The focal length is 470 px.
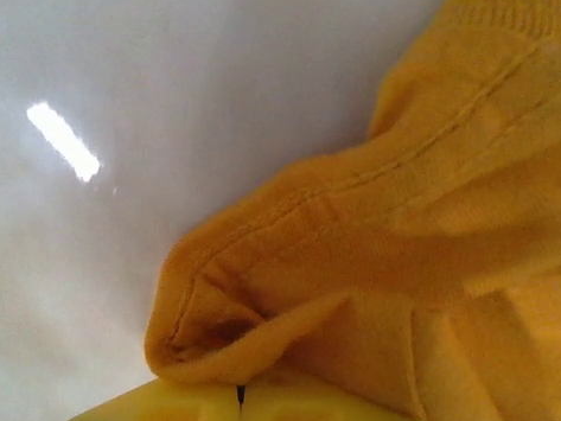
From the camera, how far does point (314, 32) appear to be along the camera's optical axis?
70 mm

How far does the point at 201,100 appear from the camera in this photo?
7.4cm

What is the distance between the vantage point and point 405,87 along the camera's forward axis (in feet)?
0.23

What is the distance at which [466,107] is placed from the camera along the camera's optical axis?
70 millimetres

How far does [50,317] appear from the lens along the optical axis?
0.298 feet

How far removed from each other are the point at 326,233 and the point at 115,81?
0.04 meters

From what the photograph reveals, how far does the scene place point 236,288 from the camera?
81mm

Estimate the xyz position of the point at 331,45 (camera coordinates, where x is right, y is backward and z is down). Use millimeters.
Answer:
(8, -71, -25)

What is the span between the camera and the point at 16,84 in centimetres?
7.1

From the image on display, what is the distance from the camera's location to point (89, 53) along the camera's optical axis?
2.74 inches

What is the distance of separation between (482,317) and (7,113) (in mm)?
89

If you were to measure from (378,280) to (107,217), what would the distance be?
0.05 meters

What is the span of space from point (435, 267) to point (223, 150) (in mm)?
40

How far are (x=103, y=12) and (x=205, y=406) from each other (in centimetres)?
6.1

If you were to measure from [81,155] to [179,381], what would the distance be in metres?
0.04

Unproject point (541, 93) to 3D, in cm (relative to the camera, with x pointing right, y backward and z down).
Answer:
(3.7, -7.0, -1.7)

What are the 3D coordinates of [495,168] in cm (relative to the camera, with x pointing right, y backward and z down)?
(3.2, -7.4, -0.6)

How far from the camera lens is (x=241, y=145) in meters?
0.08
